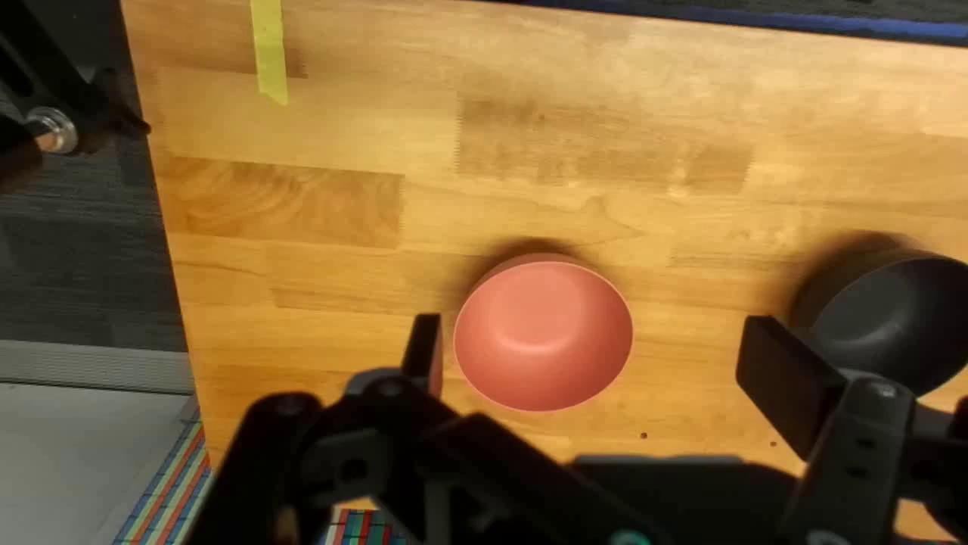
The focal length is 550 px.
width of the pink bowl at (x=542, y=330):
17.3cm
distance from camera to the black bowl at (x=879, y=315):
58.5cm
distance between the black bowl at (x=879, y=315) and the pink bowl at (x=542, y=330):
35.4cm
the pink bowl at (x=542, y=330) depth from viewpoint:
58.9cm
